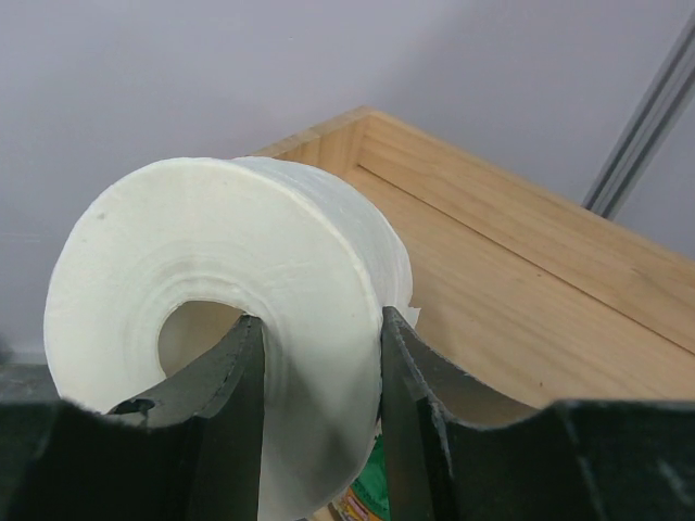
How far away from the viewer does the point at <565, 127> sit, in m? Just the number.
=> 0.532
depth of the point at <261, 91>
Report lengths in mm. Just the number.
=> 491
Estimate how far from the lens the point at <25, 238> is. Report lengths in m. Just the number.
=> 0.590
